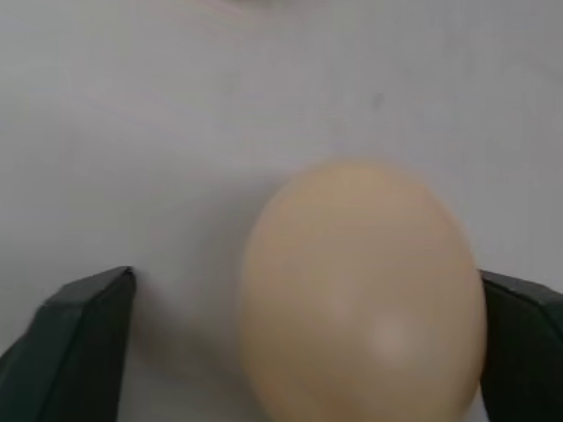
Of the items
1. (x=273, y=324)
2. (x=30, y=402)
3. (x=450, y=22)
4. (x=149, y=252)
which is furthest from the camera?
(x=450, y=22)

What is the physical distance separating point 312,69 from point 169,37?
1.19 inches

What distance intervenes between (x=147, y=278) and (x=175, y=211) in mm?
14

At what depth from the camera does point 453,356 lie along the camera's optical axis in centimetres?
8.0

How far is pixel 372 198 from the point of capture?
0.279 ft

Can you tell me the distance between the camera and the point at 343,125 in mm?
119

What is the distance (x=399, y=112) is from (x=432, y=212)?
0.137ft

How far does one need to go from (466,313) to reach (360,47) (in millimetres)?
66

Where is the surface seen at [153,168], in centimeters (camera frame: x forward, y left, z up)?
(10.7, 2.4, 0.8)

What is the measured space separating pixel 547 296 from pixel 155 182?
0.069 meters

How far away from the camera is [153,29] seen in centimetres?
11.5

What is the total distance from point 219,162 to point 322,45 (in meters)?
0.036

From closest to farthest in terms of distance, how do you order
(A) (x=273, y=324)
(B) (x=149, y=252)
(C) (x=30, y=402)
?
(C) (x=30, y=402) < (A) (x=273, y=324) < (B) (x=149, y=252)

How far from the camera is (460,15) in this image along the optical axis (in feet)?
0.442

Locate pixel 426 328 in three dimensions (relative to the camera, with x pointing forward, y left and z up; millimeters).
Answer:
(79, -20, -16)

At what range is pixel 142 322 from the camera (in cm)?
9.9

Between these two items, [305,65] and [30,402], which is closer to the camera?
[30,402]

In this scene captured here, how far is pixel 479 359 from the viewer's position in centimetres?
8.6

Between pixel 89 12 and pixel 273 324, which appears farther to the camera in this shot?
pixel 89 12

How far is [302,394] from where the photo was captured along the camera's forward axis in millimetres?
79

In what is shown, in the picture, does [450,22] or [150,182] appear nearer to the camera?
[150,182]

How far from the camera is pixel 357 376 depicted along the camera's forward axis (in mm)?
76

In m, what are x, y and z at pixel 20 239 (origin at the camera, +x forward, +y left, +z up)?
(0.098, 0.047, -0.005)
